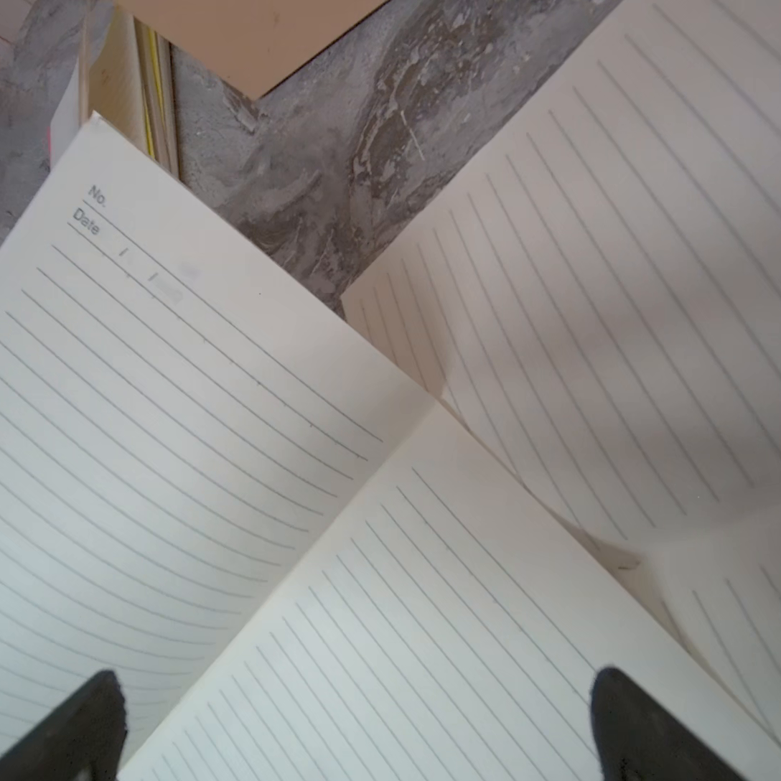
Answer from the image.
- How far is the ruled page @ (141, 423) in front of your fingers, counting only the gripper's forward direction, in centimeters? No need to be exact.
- 8 cm
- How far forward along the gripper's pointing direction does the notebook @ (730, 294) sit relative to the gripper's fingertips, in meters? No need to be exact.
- 0.07 m
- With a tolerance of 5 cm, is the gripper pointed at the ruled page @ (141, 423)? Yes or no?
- No
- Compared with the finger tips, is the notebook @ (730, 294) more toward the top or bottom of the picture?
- Top
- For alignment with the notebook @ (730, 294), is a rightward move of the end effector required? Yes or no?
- Yes
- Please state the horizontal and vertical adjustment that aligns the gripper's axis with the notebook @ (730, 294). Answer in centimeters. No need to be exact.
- Right: 10 cm / up: 6 cm
